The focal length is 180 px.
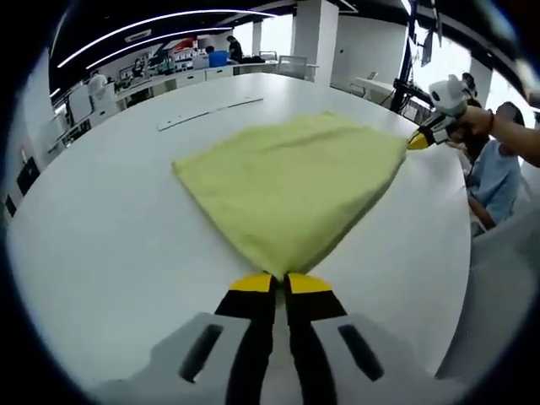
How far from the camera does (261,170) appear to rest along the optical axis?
0.200 m

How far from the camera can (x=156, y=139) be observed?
278 mm

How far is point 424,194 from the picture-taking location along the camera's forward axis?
7.96 inches

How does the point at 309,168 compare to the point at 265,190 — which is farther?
the point at 309,168

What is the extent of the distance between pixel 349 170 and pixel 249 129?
178 mm

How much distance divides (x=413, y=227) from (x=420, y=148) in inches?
8.50

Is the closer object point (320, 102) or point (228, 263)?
point (228, 263)

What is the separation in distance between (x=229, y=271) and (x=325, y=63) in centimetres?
498.4

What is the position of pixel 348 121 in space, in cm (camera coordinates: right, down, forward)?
(15.8, -17.2, 35.0)

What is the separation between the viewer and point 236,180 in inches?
7.37

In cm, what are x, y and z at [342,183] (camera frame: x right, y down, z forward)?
(7.3, -1.8, 19.2)

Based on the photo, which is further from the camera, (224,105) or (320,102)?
(320,102)

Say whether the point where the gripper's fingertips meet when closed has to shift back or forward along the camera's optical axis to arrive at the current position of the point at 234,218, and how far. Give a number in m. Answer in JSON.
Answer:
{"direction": "forward", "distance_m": 0.026}

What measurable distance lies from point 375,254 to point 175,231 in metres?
0.188

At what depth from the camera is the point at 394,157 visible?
0.851ft

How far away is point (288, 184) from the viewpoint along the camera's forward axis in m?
0.185

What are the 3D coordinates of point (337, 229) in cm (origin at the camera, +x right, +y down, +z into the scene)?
(5.3, 2.8, 15.2)

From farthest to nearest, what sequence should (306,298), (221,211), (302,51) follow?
(302,51) → (221,211) → (306,298)

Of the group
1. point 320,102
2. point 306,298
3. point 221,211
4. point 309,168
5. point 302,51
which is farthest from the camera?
point 302,51

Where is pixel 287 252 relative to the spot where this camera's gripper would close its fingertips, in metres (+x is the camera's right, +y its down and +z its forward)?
(0.010, -0.010, 0.006)

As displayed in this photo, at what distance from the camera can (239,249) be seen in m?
0.135

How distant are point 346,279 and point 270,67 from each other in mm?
3358

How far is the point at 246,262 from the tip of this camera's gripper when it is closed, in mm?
23

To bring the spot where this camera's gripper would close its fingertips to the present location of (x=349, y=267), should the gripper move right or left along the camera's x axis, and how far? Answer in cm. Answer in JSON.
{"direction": "right", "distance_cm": 6.2}

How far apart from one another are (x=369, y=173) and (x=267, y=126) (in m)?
0.190

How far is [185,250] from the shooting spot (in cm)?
13.5

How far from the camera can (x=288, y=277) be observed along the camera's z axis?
10.9cm
